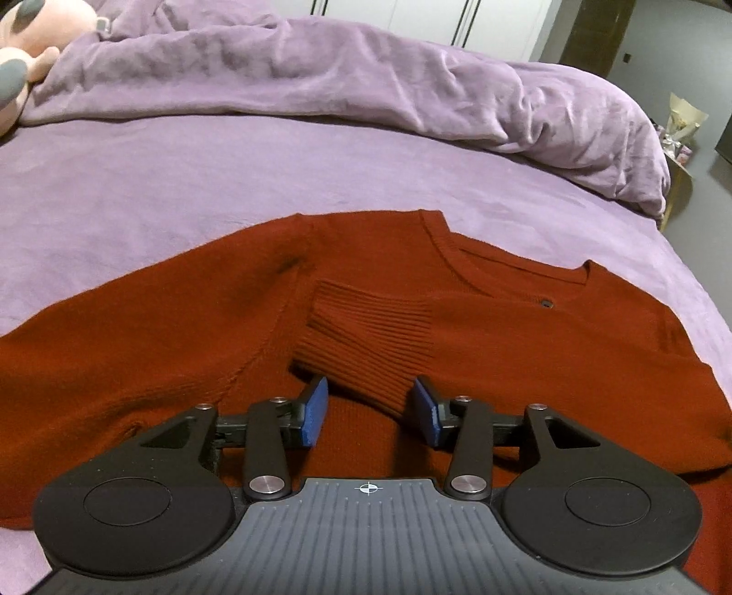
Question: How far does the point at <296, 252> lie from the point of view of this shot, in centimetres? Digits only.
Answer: 21.5

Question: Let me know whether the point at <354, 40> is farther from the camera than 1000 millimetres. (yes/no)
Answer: no

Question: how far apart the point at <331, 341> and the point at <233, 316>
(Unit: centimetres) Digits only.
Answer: 5.7

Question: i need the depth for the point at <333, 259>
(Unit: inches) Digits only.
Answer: 8.7

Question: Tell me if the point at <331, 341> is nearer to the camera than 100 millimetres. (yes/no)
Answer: no

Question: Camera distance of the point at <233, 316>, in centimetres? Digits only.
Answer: 17.8

